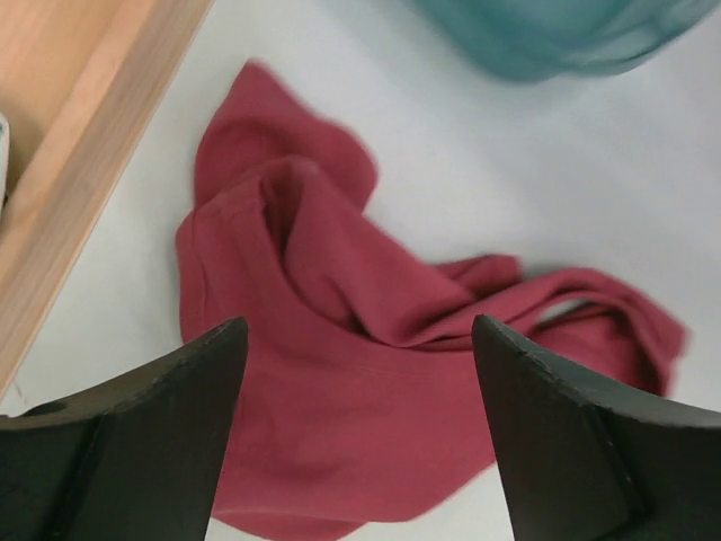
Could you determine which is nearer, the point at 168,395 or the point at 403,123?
the point at 168,395

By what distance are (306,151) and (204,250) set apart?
0.287ft

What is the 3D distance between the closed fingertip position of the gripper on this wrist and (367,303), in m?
0.08

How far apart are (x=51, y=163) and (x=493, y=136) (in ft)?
0.88

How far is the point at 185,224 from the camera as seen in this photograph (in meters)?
0.24

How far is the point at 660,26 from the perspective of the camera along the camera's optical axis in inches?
9.14

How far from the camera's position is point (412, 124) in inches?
11.84

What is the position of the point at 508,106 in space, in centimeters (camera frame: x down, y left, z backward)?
(-11.8, -10.2, -30.8)

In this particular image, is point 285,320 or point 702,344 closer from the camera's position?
point 285,320

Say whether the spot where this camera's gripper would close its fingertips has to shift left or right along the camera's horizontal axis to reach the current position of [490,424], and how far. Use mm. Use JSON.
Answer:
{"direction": "right", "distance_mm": 39}

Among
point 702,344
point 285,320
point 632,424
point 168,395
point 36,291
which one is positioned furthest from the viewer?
point 702,344

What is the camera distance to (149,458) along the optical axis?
0.08 m

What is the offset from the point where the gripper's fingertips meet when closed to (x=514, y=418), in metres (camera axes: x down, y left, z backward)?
(0.018, -0.039, 0.040)

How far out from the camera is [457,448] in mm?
256

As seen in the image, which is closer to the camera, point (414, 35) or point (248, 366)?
point (248, 366)

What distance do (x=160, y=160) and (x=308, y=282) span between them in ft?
0.48

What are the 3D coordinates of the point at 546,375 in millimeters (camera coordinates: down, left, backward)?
(22, -39, -93)

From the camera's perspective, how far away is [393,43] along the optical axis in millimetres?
304

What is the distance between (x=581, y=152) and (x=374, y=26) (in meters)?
0.17

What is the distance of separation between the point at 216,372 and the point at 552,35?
230 mm

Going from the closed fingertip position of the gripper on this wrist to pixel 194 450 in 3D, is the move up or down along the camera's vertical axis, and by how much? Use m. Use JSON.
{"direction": "down", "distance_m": 0.024}

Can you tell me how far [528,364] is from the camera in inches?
3.93

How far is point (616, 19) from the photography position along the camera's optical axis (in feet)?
1.01

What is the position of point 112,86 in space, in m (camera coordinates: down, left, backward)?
(-0.101, 0.136, -0.235)

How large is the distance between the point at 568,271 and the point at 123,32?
0.29 meters

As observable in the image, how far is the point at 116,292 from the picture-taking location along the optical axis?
27.2 centimetres

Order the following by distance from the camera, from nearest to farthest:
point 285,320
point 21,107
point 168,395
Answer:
point 168,395 → point 285,320 → point 21,107
